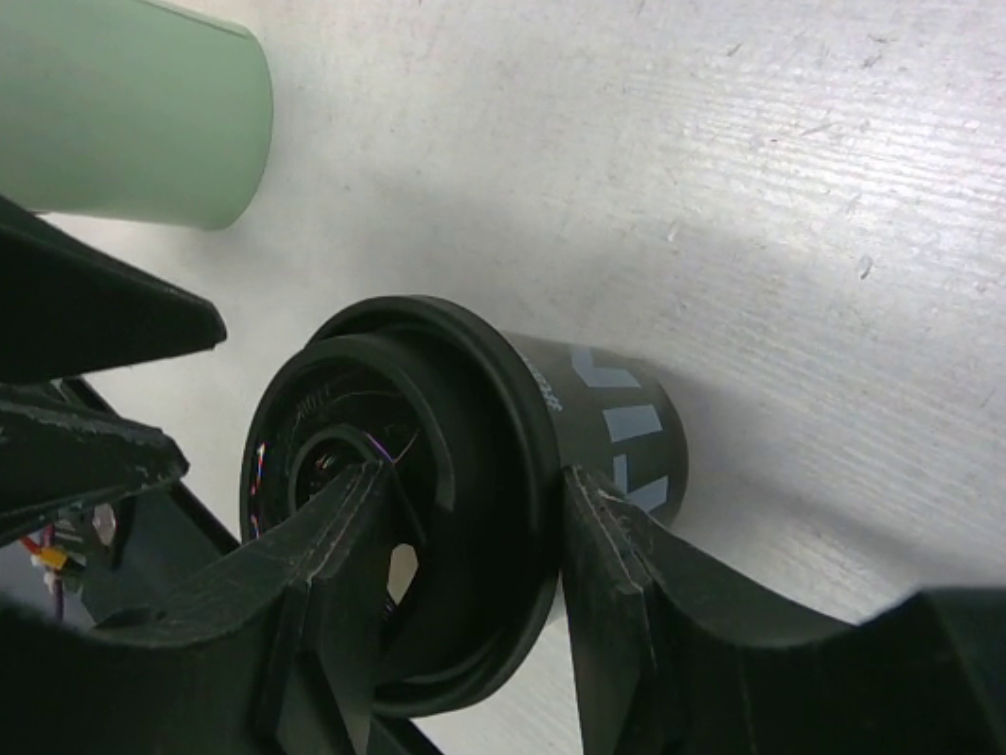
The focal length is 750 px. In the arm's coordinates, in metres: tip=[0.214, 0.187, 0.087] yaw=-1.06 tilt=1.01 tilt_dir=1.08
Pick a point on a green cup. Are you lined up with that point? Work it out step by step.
Green cup: at (91, 102)
Spot straight below the gripper: (466, 457)
Error right in the picture ~ -0.217 m
Error up in the picture ~ 0.110 m
Picture right, in the arm's axes = (cos(yaw), sin(yaw)) = (cos(-1.06), sin(-1.06)) = (0.489, -0.872)
Picture up, in the arm's axes = (-sin(yaw), cos(yaw)) = (0.872, 0.489)
Move = error right * picture right + error up * picture up = -0.217 * (0.489, -0.872) + 0.110 * (0.872, 0.489) = (-0.010, 0.243) m
New position = tip + move = (0.214, 0.187) + (-0.010, 0.243) = (0.204, 0.430) m
Length of the move = sqrt((-0.010)**2 + 0.243**2) = 0.243 m
Lined up (within 0.02 m)? 0.243 >= 0.02, so no
